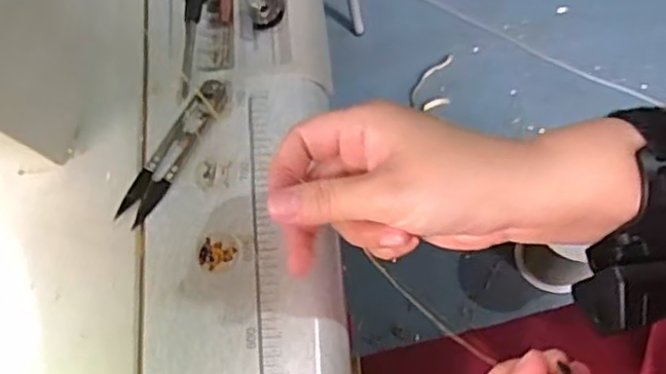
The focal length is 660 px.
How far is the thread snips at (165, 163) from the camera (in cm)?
39.4
